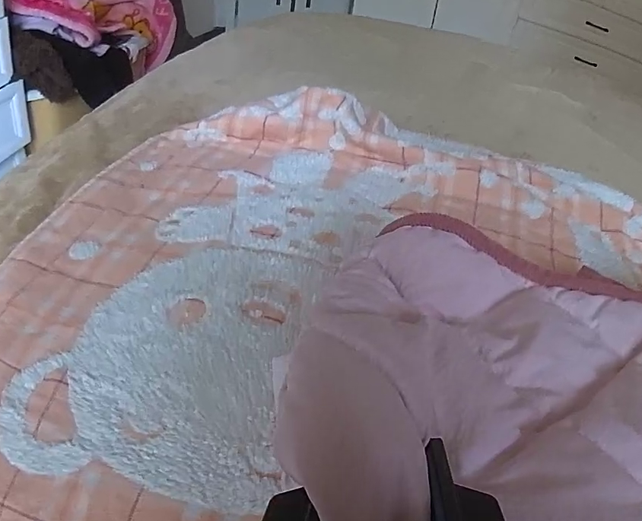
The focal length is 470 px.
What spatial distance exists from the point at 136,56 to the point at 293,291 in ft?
4.85

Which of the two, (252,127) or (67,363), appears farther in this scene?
(252,127)

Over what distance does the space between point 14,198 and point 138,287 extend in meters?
0.22

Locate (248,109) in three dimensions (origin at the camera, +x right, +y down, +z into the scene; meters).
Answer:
(-0.076, -0.155, 0.460)

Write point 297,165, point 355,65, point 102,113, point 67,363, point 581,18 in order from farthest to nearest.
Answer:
1. point 581,18
2. point 355,65
3. point 102,113
4. point 297,165
5. point 67,363

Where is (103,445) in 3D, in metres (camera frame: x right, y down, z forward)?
(-0.115, 0.088, 0.208)

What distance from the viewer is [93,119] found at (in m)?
0.53

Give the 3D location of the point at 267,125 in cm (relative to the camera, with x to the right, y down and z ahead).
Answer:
(-5.5, -13.6, 45.6)

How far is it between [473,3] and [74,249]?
87.65 inches

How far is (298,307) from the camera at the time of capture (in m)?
0.30

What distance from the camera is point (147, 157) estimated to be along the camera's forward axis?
43.6cm

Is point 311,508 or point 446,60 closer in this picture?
point 311,508

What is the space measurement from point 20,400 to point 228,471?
0.433 ft

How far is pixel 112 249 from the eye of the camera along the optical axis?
323mm

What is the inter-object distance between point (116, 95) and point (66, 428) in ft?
1.89

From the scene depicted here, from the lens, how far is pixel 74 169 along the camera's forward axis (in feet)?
1.39

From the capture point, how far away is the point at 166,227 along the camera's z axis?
1.138 feet

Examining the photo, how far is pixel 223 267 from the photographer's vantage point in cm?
31.7

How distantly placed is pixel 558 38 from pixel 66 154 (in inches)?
88.72

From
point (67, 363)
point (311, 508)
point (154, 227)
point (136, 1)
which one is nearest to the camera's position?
point (311, 508)

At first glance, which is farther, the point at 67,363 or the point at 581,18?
the point at 581,18

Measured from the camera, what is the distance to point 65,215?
1.154 feet

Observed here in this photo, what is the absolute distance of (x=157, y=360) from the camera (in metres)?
0.25
